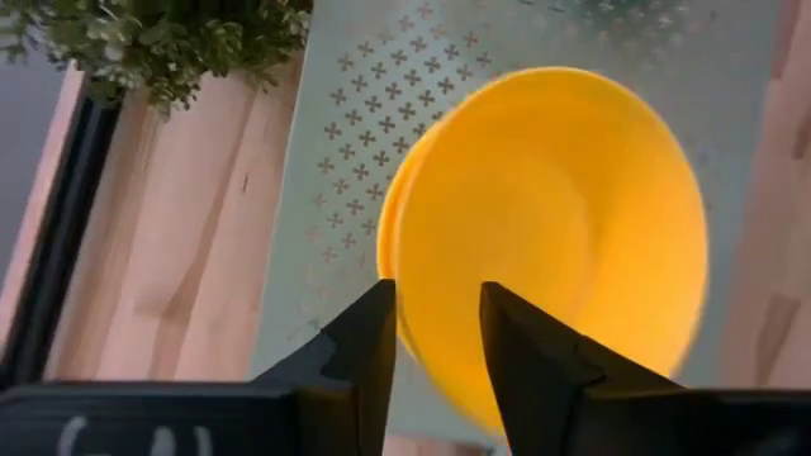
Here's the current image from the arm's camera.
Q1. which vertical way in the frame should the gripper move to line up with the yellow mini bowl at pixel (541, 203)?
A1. up

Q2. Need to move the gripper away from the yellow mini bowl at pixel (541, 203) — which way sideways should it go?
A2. left

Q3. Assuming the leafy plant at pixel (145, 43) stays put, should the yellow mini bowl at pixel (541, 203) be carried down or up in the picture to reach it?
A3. up

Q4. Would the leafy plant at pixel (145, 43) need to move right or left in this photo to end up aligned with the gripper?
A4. right

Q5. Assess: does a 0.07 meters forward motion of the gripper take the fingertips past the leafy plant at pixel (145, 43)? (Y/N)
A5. N

